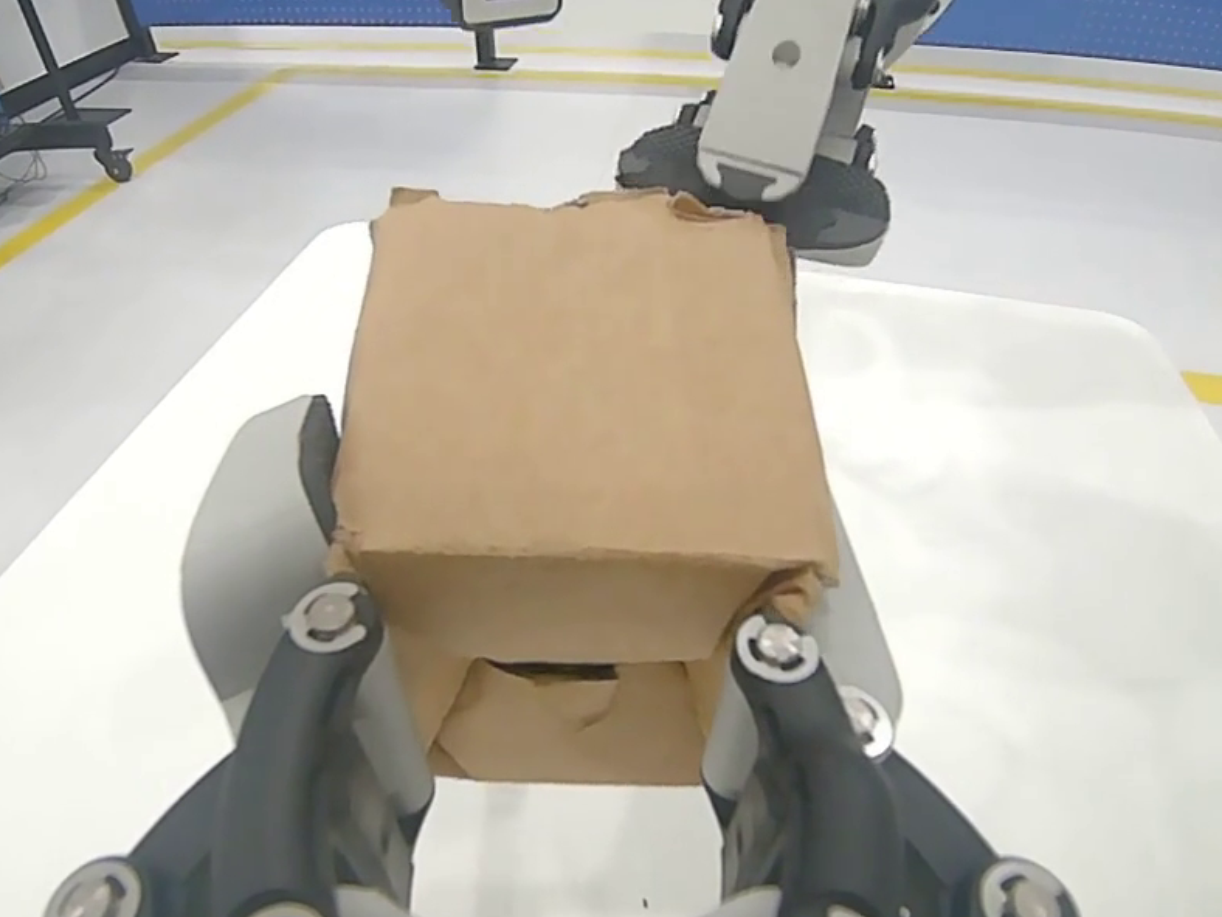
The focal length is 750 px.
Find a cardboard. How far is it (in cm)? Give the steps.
Location: (582, 464)
Edge pixels: (336, 479), (829, 493)
Apparent size = √((829 - 336)² + (493 - 479)²) = 493 px
Real size ≈ 6.6 cm
Distance = focal length × real size / apparent size = 750 × 6.6 / 493 = 10.0 cm
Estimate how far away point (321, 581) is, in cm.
9.7
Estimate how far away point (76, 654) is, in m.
0.300
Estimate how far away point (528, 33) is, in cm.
267.2
